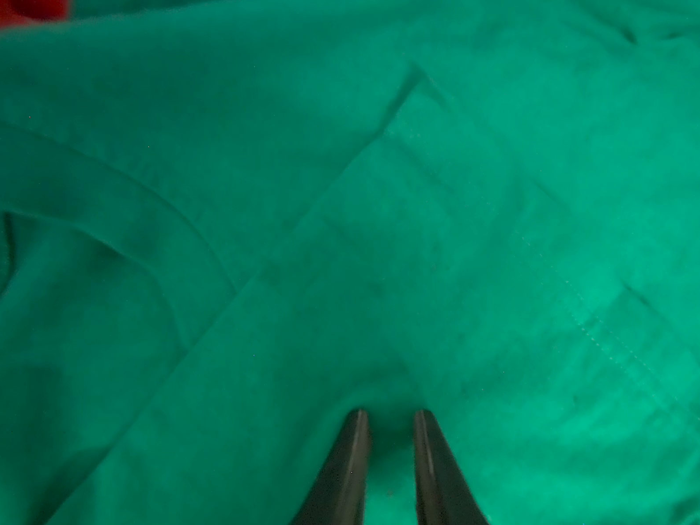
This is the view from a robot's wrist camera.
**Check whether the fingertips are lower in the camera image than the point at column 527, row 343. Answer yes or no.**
Yes.

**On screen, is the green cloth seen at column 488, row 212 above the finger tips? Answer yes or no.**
Yes.

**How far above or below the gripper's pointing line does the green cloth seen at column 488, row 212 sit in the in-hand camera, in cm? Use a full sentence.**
The up/down offset of the green cloth seen at column 488, row 212 from the tool axis, in the gripper's frame, is 5.6 centimeters up.

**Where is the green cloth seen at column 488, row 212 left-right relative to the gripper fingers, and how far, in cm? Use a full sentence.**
I need to move sideways to line up with the green cloth seen at column 488, row 212, and the move is 3.2 centimeters to the right.

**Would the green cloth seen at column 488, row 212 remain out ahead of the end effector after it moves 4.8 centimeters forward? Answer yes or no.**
No.

